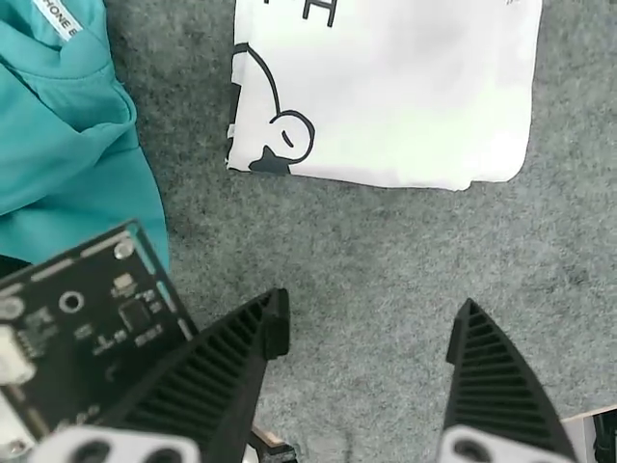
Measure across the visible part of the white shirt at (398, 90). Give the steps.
Physical size ≈ 15.7 cm
Opposite edges: (232, 83), (531, 96)
Size in the image = √((531 - 232)² + (96 - 83)²) = 299 px
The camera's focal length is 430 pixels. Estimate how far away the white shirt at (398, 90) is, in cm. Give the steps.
Distance = focal length × physical size / size in the image = 430 × 15.7 / 299 = 22.6 cm
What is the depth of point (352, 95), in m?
0.23
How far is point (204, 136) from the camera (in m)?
0.24
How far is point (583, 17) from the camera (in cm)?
24.7
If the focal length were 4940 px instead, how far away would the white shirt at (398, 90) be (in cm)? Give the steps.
Distance = focal length × physical size / size in the image = 4940 × 15.7 / 299 = 259.4 cm
